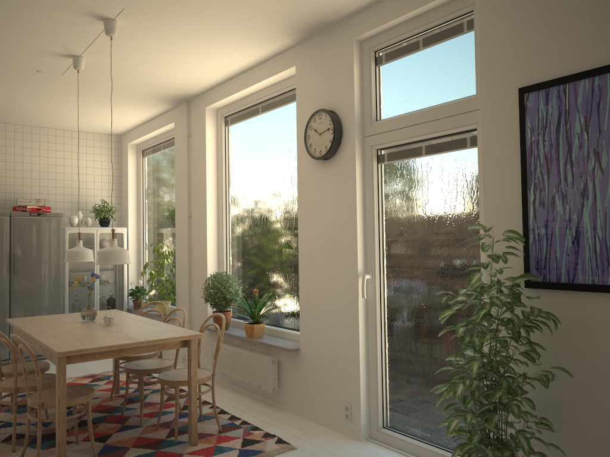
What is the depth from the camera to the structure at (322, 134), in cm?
385.2
